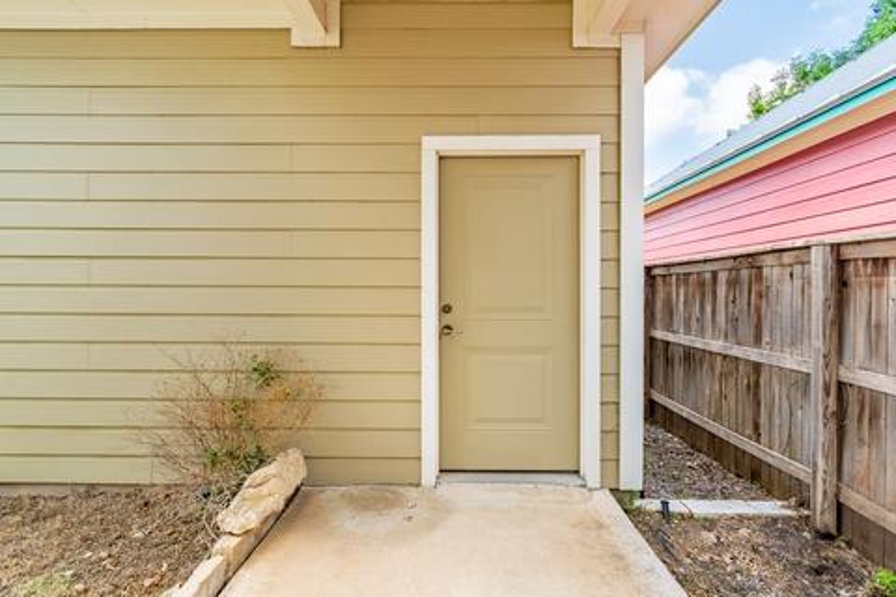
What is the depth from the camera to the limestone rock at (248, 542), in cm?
237.3
